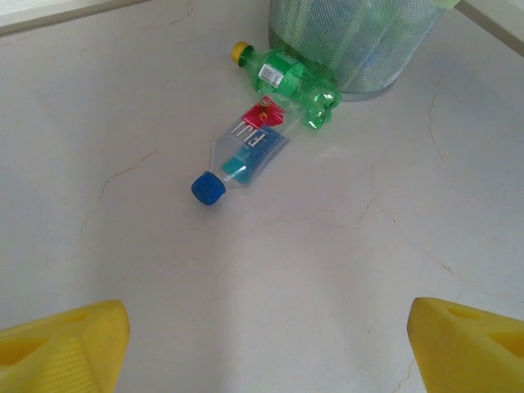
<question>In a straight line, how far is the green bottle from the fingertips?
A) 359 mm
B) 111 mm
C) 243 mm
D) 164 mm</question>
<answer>A</answer>
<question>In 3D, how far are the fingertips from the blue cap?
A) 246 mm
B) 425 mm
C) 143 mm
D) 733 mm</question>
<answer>A</answer>
